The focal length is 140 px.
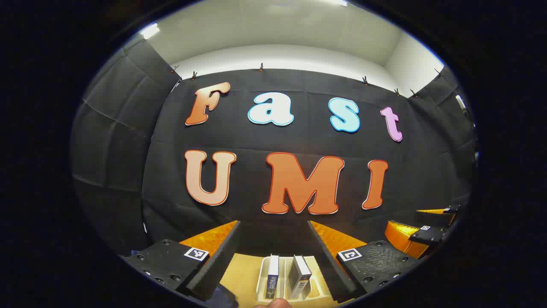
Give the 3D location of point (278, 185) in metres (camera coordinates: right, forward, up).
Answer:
(0.023, 0.599, -0.141)

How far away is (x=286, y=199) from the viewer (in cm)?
59.9

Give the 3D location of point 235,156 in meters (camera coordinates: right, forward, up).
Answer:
(-0.173, 0.614, 0.004)

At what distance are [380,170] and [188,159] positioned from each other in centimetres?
105.6

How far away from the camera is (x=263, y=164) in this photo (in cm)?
61.1

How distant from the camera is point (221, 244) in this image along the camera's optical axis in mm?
86

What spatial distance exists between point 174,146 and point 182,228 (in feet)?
1.946

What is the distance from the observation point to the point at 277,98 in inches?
25.15

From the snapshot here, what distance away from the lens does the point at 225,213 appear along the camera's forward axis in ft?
2.017

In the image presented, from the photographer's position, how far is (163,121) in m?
0.629

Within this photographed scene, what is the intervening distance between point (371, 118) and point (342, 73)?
16.90 inches

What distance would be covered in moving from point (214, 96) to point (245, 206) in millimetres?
681

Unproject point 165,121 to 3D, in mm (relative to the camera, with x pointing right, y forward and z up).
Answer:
(-670, 630, 253)

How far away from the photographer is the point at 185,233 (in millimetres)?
628

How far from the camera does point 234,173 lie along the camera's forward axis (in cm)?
61.2

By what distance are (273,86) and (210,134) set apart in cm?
44.3

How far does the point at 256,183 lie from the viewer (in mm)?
608

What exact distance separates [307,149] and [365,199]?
460 millimetres
